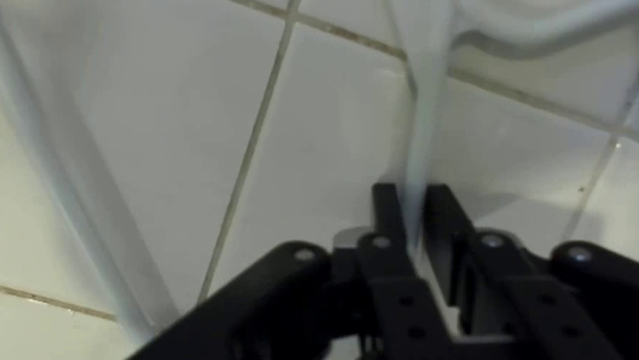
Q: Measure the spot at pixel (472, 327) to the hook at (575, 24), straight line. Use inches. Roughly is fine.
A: 4 in
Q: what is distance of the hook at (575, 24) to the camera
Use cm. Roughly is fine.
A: 16 cm
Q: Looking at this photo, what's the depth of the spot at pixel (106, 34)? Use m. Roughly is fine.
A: 0.15 m
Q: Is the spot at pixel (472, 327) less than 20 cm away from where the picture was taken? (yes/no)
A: yes
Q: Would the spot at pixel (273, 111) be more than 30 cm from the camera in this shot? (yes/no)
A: no
